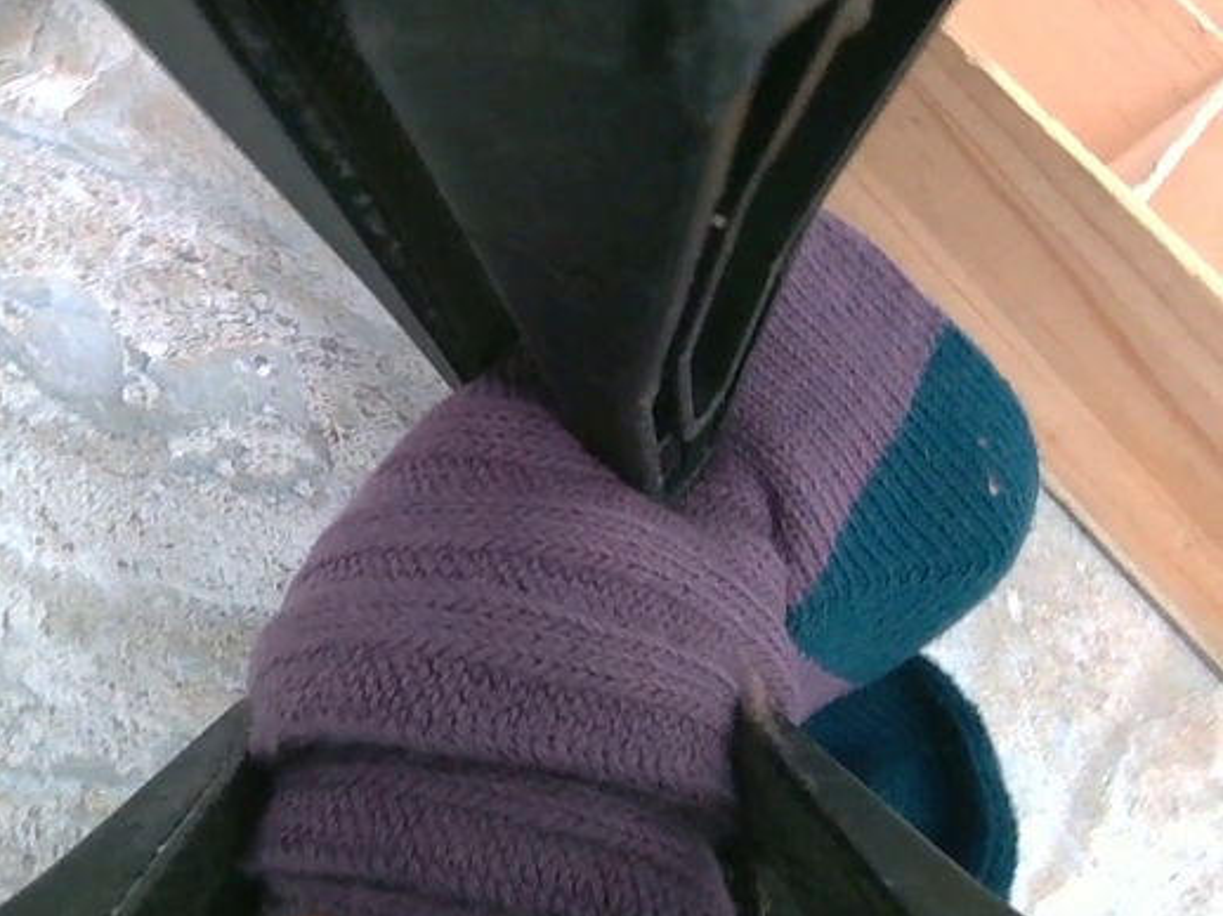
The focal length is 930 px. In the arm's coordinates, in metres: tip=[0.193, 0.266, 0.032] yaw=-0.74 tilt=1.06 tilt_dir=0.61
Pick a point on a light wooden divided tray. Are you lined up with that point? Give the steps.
Light wooden divided tray: at (1040, 175)
Spot straight below the gripper: (498, 749)
Gap right in the image ~ 0.102 m
Gap up in the image ~ 0.105 m
Image right, in the arm's axes = (cos(yaw), sin(yaw)) = (cos(-0.74), sin(-0.74)) = (0.738, -0.674)
Image up, in the arm's axes = (-sin(yaw), cos(yaw)) = (0.674, 0.738)
Move = gap right * image right + gap up * image up = 0.102 * (0.738, -0.674) + 0.105 * (0.674, 0.738) = (0.146, 0.009) m
New position = tip + move = (0.193, 0.266) + (0.146, 0.009) = (0.339, 0.275) m
Distance to move = sqrt(0.146**2 + 0.009**2) = 0.146 m
Lined up (within 0.02 m)? 0.146 >= 0.02, so no
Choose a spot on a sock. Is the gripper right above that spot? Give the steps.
Sock: at (508, 659)
Spot straight below the gripper: (498, 749)
Gap right in the image ~ -0.008 m
Gap up in the image ~ 0.002 m
Image right, in the arm's axes = (cos(yaw), sin(yaw)) = (cos(-0.74), sin(-0.74)) = (0.738, -0.674)
Image up, in the arm's axes = (-sin(yaw), cos(yaw)) = (0.674, 0.738)
Move = gap right * image right + gap up * image up = -0.008 * (0.738, -0.674) + 0.002 * (0.674, 0.738) = (-0.005, 0.007) m
New position = tip + move = (0.193, 0.266) + (-0.005, 0.007) = (0.188, 0.273) m
Distance to move = sqrt((-0.005)**2 + 0.007**2) = 0.009 m
Lined up (within 0.02 m)? 0.009 < 0.02, so yes
